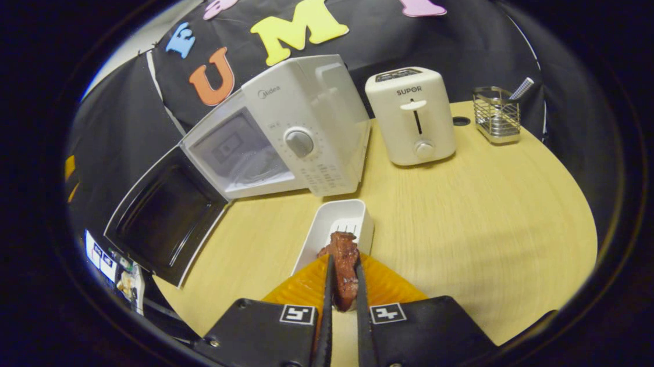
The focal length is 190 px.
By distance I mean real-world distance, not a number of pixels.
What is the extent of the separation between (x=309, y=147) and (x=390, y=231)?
6.47 inches

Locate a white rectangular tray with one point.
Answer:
(337,230)

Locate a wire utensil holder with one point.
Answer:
(496, 117)

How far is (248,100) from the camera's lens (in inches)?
8.44

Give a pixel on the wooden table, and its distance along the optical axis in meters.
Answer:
[486, 213], 0.169 meters

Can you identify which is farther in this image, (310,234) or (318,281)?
(310,234)

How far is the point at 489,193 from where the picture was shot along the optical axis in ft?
0.610

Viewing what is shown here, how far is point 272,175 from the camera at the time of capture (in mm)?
410

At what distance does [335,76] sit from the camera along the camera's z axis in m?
0.290

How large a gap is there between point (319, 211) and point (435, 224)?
0.155m

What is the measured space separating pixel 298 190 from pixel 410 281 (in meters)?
0.299

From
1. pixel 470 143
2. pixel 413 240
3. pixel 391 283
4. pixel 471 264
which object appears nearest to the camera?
pixel 391 283

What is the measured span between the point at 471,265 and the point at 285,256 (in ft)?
0.831

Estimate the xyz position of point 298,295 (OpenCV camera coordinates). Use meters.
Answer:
(-0.017, 0.070, 0.084)

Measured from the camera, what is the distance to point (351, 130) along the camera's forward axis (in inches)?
12.35

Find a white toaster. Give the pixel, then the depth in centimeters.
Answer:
(413, 117), 23.7 centimeters

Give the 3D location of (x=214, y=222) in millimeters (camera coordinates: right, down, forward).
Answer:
(-306, 119, 424)

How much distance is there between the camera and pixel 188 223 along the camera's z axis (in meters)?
0.364

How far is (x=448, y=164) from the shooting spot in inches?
10.55

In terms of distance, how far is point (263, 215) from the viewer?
379 mm

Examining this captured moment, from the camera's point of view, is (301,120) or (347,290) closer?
(347,290)

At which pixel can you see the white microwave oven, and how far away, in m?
(288, 132), 0.233 m
